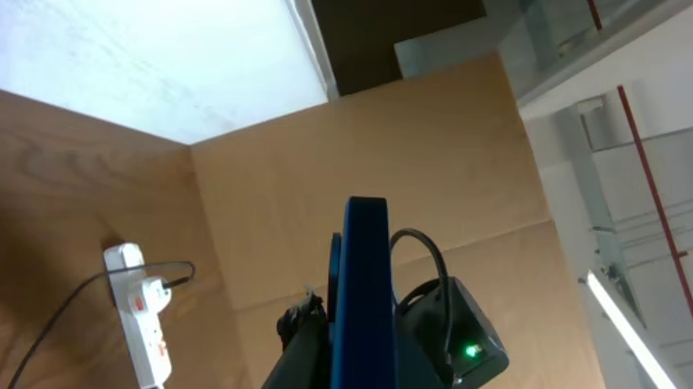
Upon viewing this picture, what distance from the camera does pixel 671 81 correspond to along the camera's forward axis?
8.892 ft

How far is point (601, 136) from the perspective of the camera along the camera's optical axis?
3155mm

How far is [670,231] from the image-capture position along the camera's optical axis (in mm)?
2788

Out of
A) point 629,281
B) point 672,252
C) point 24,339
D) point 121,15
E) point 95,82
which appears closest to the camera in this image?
point 121,15

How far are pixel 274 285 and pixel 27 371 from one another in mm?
614

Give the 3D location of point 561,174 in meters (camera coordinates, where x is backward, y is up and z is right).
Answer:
(-3.394, 0.155, 1.643)

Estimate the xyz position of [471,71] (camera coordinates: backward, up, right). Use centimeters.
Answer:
(-99.9, 27.8, 28.0)

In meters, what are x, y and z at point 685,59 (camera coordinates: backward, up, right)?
(-2.478, 0.775, 1.937)

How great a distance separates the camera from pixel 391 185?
1.02 metres

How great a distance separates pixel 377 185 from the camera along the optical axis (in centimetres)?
102.7

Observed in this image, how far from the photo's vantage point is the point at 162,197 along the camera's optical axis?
2.882ft

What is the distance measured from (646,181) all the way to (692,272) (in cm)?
67.6

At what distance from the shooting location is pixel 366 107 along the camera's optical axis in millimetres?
1027

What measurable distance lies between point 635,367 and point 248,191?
3325 mm

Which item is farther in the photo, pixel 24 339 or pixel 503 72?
pixel 503 72

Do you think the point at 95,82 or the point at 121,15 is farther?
the point at 95,82

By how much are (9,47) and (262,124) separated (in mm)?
616

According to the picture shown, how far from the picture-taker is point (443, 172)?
1.01 meters

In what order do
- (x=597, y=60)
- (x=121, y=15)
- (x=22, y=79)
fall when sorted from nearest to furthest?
1. (x=121, y=15)
2. (x=22, y=79)
3. (x=597, y=60)

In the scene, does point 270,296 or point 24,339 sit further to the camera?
point 270,296

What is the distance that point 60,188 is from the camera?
1.962ft

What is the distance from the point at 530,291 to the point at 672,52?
2.03 metres

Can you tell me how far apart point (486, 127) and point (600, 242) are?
9.075ft
